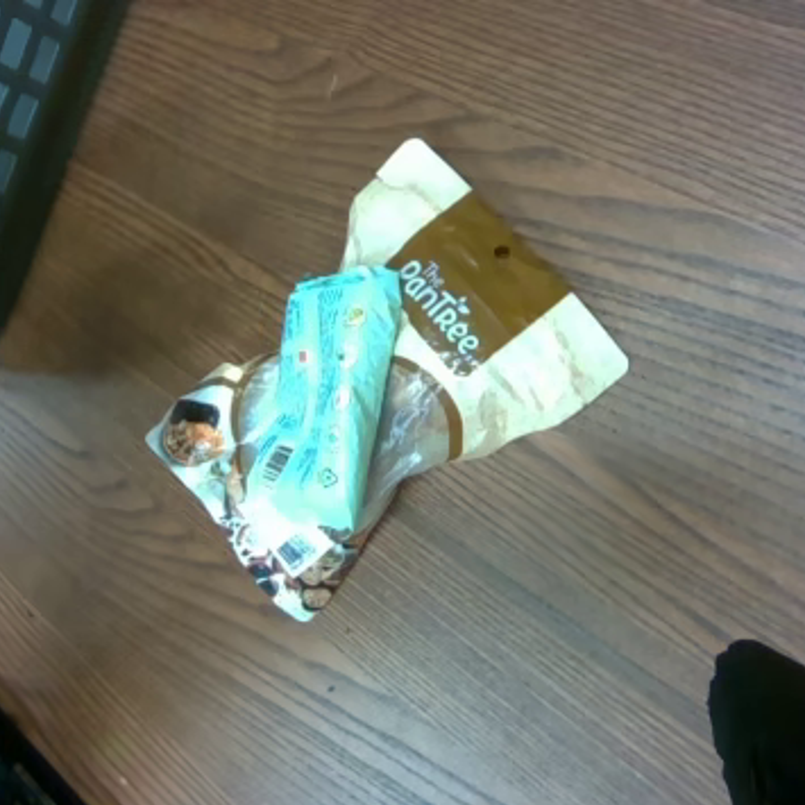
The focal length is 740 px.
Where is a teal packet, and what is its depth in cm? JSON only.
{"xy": [345, 307], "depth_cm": 34.1}
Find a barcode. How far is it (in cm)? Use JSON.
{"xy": [284, 452], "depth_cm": 36.8}
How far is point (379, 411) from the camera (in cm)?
34.3
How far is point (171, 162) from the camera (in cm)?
46.2
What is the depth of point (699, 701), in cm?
32.0
